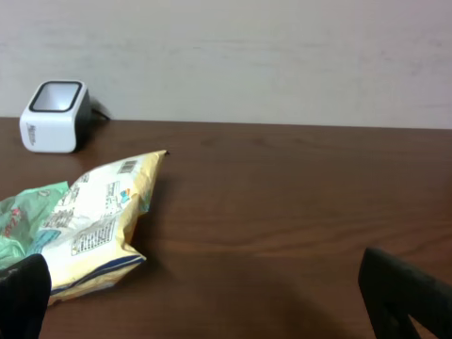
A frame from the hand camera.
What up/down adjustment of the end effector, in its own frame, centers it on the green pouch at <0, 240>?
0.104 meters down
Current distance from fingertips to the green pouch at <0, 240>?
about 0.258 meters
